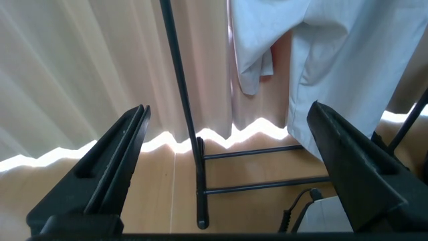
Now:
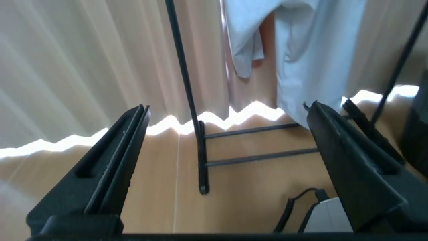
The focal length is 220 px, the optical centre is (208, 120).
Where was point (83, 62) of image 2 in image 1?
[68, 73]
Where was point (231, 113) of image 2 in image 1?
[234, 131]
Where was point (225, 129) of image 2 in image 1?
[227, 148]
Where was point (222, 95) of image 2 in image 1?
[224, 111]
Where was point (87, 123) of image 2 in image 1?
[73, 135]
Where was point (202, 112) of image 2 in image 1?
[202, 128]
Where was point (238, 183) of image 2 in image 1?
[241, 215]
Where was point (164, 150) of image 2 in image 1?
[159, 172]
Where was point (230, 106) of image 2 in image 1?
[233, 124]
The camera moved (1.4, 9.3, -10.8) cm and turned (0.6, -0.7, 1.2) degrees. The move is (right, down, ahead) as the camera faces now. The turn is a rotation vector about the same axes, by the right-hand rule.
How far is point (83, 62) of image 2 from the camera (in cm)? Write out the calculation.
In image 1: (68, 73)
Lens distortion: small
With the camera's turn undone = (68, 73) rotated by (-0.6, 0.7, -1.2) degrees = (71, 79)
Parallax in y = 79 - 62 = 17 px
Pixels from centre = 79 - 120 = -41 px
Depth = (focal length * move down - pixels from centre * move ahead) / parallax = (220 * 9.3 - (-41) * (-10.8)) / 17 = (2046 - 442.8) / 17 = 1603.2 / 17 = 94.3 cm
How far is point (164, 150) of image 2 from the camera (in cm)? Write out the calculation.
In image 1: (159, 172)
Lens distortion: small
With the camera's turn undone = (159, 172) rotated by (-0.6, 0.7, -1.2) degrees = (163, 175)
Parallax in y = 175 - 150 = 25 px
Pixels from centre = 175 - 120 = 55 px
Depth = (focal length * move down - pixels from centre * move ahead) / parallax = (220 * 9.3 - 55 * (-10.8)) / 25 = (2046 - (-594)) / 25 = 2640 / 25 = 105.6 cm
